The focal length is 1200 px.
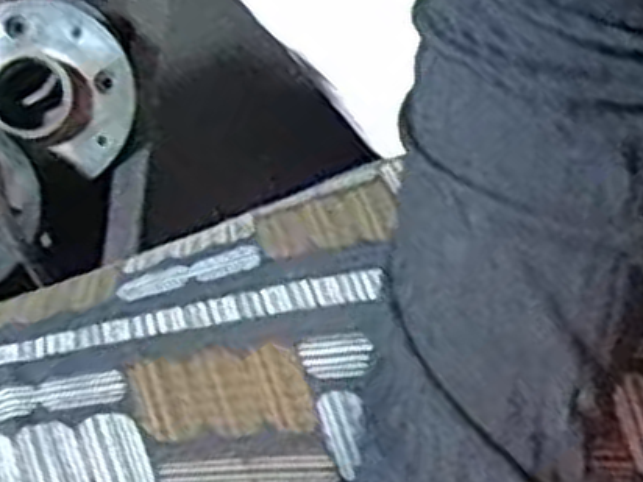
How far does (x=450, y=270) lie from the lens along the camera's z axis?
0.36m

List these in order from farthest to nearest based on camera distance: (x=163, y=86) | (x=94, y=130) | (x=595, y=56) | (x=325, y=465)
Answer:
(x=163, y=86)
(x=94, y=130)
(x=325, y=465)
(x=595, y=56)

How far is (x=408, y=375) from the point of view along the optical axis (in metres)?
0.37

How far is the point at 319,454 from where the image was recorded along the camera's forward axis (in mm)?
399

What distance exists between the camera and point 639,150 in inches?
13.68

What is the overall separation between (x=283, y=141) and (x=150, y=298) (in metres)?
0.41

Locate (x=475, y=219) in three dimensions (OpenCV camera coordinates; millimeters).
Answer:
(45, -6, 351)

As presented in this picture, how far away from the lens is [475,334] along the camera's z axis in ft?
1.18

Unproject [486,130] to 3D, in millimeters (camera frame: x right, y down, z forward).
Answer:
(47, -32, 346)

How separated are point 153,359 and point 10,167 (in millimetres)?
178

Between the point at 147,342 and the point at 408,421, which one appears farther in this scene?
the point at 147,342

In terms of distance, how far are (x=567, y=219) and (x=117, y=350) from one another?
0.16 m

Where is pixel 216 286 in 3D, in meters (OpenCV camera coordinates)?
(-0.037, 0.016, 0.420)

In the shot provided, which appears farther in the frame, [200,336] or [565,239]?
[200,336]

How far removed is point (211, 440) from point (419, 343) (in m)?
0.08

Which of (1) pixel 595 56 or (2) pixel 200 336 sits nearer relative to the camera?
(1) pixel 595 56

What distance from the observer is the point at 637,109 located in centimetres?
34.5

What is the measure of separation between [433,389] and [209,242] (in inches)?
4.75

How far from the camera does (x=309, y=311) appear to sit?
1.356ft

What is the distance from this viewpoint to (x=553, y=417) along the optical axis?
0.35 meters

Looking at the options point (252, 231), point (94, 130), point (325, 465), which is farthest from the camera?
point (94, 130)

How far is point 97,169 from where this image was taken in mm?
594

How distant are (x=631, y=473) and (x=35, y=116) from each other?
1.104ft
